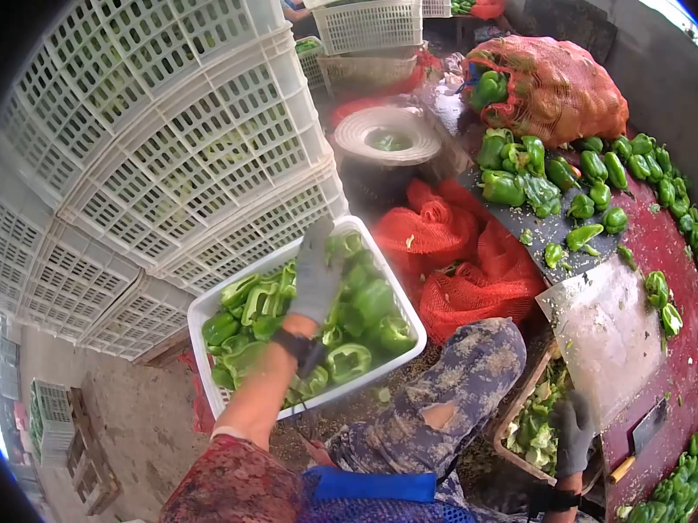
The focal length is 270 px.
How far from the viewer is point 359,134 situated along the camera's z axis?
809 millimetres

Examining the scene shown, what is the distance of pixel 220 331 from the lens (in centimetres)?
59.8

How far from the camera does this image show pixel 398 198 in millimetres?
814

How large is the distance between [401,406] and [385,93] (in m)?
1.254

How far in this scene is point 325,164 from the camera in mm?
509

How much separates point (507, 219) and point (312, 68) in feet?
4.341

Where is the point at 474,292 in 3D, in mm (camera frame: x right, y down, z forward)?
(293, 70, 577)

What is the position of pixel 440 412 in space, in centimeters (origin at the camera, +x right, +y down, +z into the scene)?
(11.2, 19.0, 28.7)

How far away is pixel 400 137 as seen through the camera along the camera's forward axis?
0.791 metres

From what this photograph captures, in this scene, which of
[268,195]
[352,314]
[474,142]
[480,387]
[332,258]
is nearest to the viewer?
[480,387]

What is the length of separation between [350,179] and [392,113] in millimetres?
287

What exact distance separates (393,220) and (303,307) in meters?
0.419

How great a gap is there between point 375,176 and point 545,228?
0.516m

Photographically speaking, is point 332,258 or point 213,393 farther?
point 213,393

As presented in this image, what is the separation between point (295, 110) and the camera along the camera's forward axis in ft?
1.266

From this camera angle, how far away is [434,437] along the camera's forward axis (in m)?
0.284

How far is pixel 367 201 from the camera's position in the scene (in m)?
0.904

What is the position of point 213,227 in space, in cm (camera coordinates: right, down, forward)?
(-27.9, -7.2, 50.3)

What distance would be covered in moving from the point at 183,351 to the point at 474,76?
1.268 m

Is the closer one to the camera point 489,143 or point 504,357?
point 504,357

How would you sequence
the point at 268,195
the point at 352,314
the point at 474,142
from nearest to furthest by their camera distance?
the point at 268,195 → the point at 352,314 → the point at 474,142

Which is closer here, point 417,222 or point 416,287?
point 417,222

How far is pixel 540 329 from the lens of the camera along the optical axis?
0.474 m
